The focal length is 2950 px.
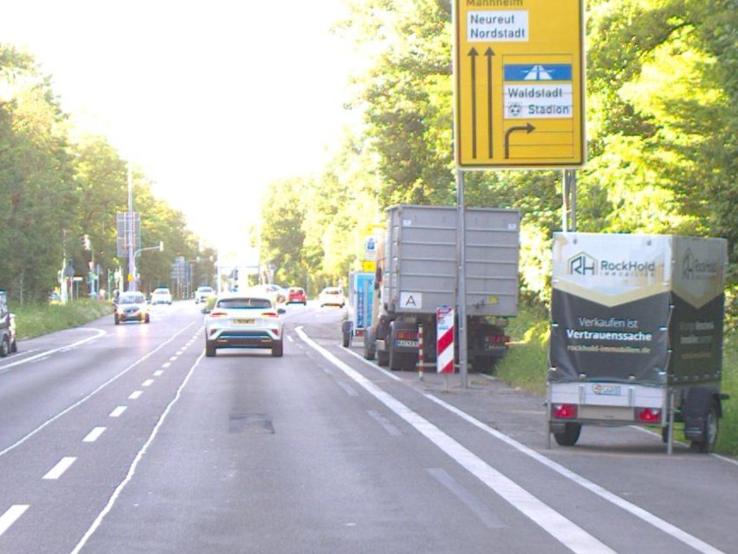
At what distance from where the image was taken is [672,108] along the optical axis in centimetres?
6607

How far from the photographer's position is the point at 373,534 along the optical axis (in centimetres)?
1913

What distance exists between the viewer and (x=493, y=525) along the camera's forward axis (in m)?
19.9

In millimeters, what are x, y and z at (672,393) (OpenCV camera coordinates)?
(2942, 1122, 28720)

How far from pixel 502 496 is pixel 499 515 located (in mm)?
2077

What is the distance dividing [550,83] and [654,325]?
1876 cm

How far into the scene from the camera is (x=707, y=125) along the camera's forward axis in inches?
2525

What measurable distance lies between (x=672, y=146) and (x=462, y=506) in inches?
1989

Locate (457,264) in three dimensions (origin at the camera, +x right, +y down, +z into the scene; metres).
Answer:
(1.68, -0.24, 56.25)

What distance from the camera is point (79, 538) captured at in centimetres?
1835

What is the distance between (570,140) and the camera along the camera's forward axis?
1859 inches

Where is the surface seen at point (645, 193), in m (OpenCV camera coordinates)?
(6.60, -1.98, 70.86)

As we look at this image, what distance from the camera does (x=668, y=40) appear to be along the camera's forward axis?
193 feet

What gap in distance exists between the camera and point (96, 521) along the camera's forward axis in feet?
64.8

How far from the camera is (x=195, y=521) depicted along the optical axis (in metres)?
19.7
